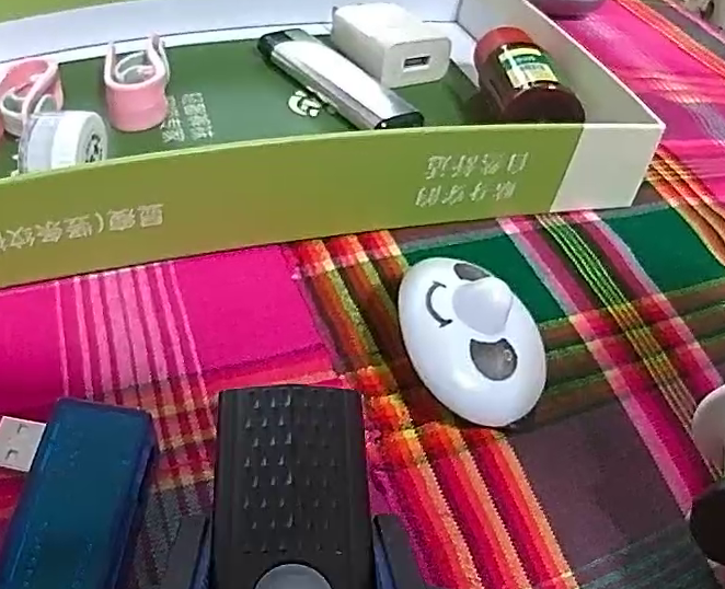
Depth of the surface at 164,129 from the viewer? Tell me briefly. Maybe 8.6 inches.
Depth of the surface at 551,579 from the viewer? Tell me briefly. Maybe 5.1 inches.
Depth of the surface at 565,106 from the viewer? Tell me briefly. Maybe 8.5 inches.
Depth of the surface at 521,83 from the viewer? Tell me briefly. Maybe 8.4 inches.
